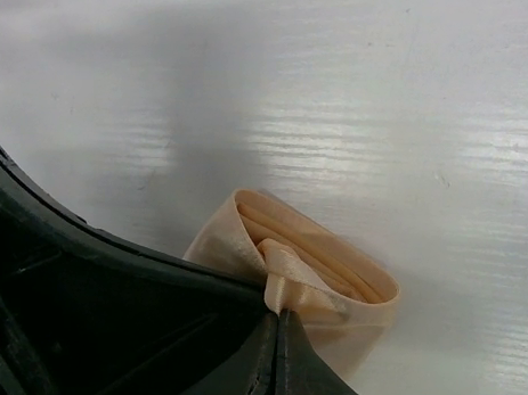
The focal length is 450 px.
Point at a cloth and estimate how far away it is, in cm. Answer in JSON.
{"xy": [343, 296], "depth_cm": 15.6}
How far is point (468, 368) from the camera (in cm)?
17.4
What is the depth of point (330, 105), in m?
0.169
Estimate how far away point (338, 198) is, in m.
0.175
